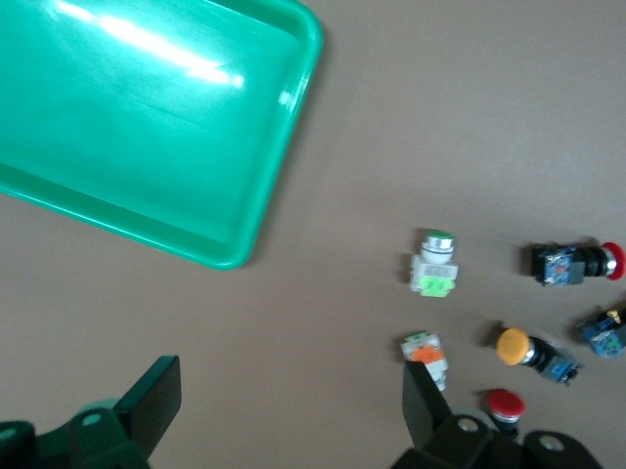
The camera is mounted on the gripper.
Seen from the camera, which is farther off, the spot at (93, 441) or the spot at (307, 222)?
spot at (307, 222)
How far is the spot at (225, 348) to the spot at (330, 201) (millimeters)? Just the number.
208
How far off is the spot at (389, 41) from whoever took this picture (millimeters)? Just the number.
340
